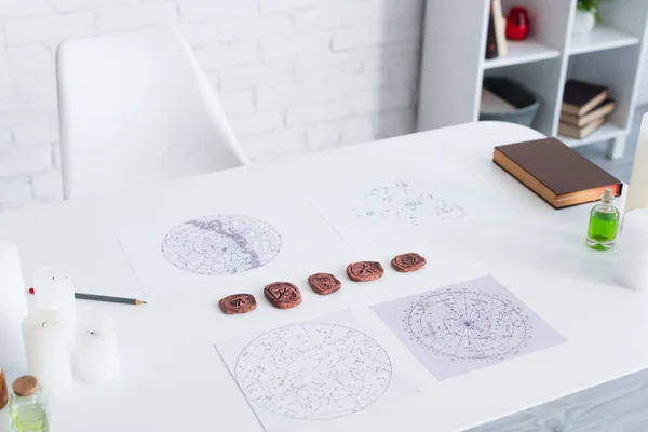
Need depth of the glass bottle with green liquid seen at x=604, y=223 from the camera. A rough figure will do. 1.7 m
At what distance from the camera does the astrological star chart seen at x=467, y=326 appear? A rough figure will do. 1.6 m
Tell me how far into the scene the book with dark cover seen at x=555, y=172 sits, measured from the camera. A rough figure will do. 1.9 m
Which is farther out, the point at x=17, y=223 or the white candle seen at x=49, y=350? the point at x=17, y=223
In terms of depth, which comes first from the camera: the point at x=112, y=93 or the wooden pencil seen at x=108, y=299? the wooden pencil seen at x=108, y=299
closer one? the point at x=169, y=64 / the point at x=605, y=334 the point at x=605, y=334
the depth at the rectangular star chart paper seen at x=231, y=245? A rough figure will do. 1.8 m
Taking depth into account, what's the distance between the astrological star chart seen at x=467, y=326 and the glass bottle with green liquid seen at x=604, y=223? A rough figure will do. 0.3 m
